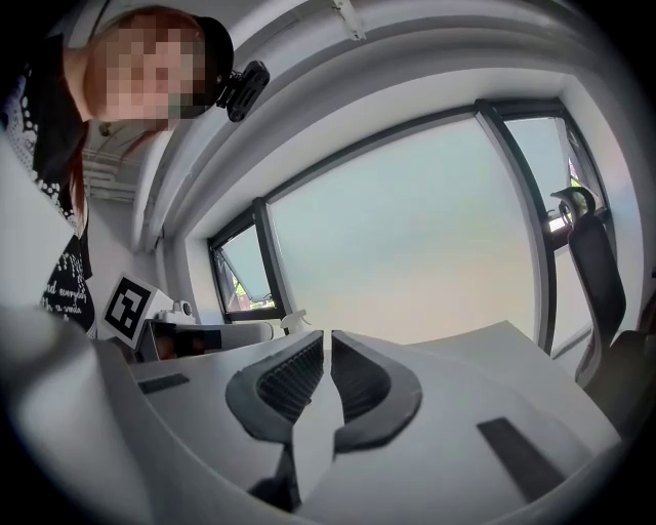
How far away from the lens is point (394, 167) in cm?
78.9

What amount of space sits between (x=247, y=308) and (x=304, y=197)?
143.7 centimetres

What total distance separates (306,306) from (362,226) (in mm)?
677

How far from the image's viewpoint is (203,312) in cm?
125.2

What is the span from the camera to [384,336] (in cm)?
87.2

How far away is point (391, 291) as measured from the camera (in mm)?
847

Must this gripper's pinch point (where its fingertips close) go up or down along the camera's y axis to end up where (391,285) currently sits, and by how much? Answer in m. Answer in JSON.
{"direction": "down", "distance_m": 0.097}

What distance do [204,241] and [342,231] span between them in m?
1.54

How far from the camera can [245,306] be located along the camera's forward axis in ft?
5.43

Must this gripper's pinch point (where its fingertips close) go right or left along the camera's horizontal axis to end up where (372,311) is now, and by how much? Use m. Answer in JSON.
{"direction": "right", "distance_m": 0.272}

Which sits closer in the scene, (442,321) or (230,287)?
(442,321)

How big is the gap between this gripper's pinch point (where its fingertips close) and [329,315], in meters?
0.98

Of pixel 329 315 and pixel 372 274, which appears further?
pixel 329 315

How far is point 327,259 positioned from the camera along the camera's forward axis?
1.00 metres

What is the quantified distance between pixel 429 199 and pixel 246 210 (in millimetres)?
1350

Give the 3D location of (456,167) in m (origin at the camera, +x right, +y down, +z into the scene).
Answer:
(0.707, -0.509, 0.638)

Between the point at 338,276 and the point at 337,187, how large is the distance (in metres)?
0.57

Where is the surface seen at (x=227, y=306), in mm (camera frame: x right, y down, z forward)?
(-1094, 501, 1451)

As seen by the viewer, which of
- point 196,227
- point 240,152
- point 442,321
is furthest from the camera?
point 196,227

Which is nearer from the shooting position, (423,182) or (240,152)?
(423,182)

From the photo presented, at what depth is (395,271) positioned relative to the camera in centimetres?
83.2

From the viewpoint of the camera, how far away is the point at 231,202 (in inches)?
40.11

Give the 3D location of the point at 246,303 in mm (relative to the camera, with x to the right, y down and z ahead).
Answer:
(-978, 517, 1675)

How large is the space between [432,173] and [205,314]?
2.15 metres

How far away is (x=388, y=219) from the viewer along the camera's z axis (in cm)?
83.0

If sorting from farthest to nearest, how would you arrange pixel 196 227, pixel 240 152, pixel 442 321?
pixel 196 227 > pixel 240 152 > pixel 442 321

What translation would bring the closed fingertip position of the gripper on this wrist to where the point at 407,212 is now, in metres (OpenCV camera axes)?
(0.440, -0.311, 0.677)
